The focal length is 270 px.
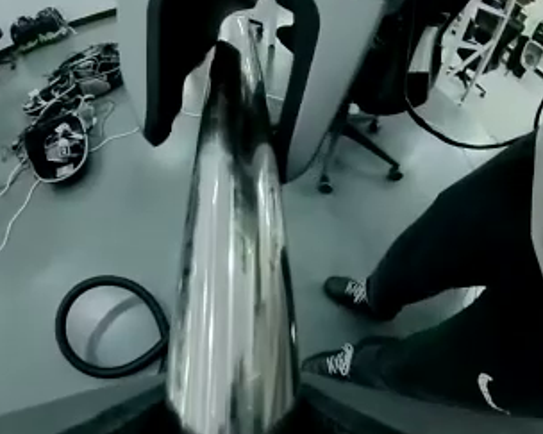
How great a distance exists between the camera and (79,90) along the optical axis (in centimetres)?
145.8

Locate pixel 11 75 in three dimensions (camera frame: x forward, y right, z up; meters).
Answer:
(1.878, -2.588, 1.560)

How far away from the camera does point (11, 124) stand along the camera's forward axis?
1.40 m

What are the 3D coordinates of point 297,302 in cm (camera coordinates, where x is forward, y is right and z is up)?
(92.2, 9.5, -29.7)

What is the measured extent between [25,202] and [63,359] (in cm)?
85.7

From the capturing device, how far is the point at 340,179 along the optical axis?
1.27 m

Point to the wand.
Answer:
(229, 254)

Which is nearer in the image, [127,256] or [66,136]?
[127,256]

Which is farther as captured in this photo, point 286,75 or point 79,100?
point 286,75

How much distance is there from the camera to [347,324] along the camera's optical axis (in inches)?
35.30

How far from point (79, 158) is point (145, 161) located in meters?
0.33

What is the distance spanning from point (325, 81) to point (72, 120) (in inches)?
62.74

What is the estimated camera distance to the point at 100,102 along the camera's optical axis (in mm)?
1533

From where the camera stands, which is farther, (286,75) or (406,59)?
(286,75)

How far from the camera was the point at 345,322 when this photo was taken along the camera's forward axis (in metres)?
0.90

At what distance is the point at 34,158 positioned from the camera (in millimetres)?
1010

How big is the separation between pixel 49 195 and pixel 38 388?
0.90 metres

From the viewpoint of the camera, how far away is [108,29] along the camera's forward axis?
7.954 ft
